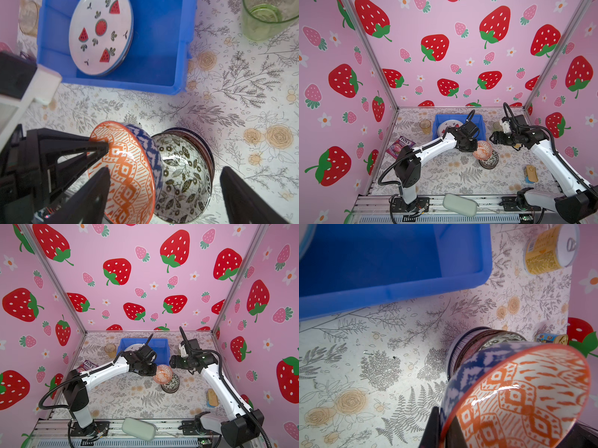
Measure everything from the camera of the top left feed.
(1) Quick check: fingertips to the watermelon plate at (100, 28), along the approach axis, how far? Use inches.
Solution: 12.6
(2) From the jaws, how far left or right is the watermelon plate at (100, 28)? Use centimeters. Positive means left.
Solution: +15.7
